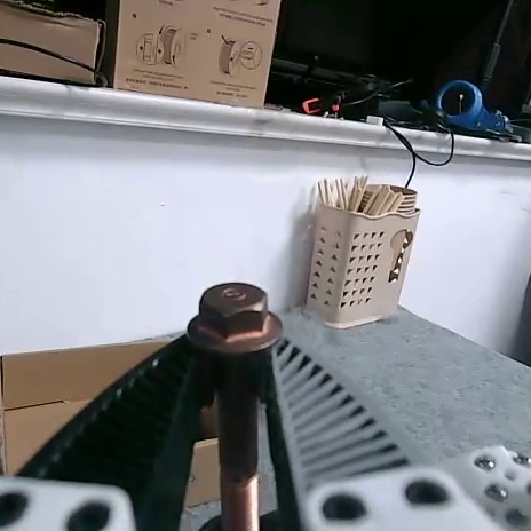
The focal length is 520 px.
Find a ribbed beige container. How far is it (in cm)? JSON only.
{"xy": [362, 251], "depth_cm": 62.5}
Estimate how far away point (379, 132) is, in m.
0.602
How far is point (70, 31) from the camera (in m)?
0.433
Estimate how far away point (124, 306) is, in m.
0.550
